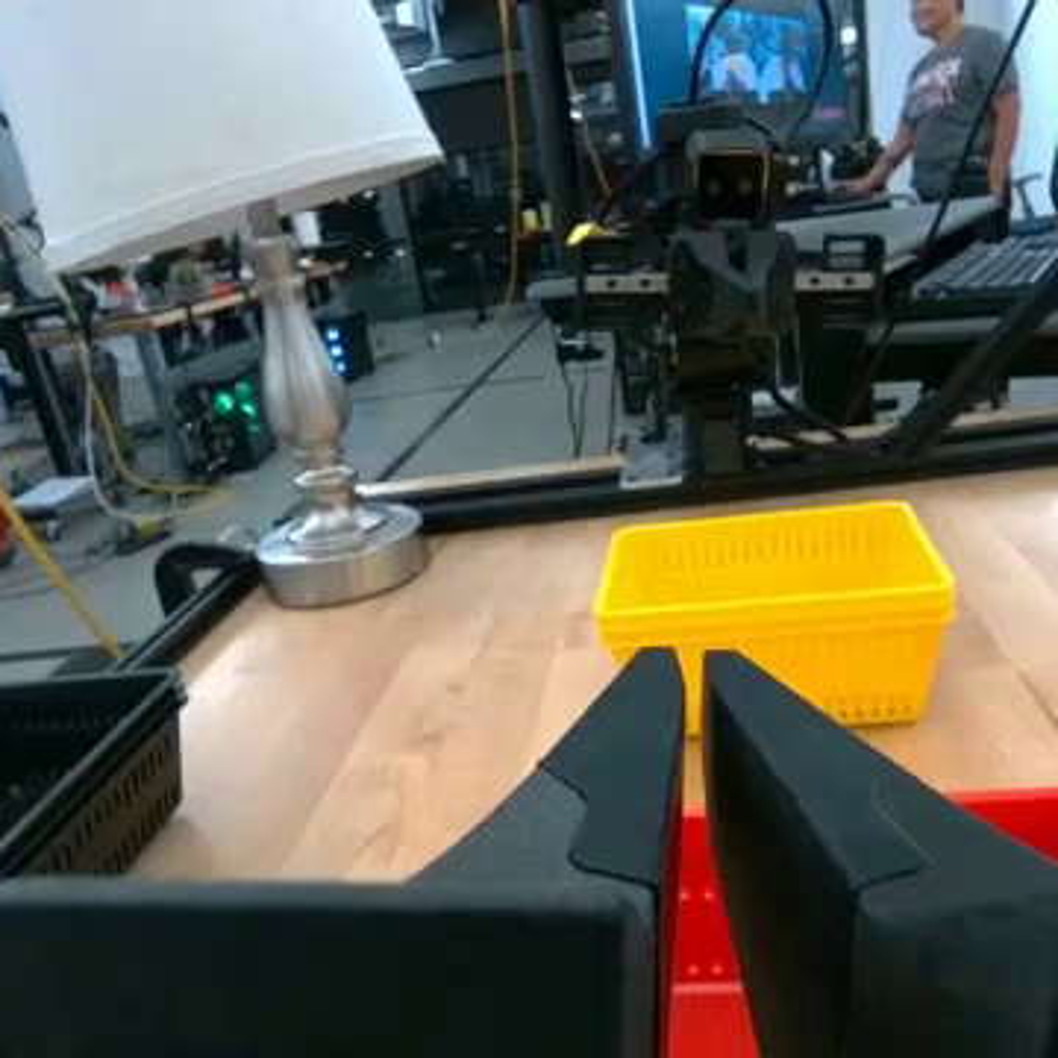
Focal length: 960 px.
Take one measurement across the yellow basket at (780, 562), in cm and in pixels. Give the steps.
Real size ≈ 15.1 cm
Opposite edges: (598, 627), (953, 610)
Size in the image = √((953 - 598)² + (627 - 610)²) = 355 px
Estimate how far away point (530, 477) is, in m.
0.838
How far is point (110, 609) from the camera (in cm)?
326.8
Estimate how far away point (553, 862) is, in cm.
6.1
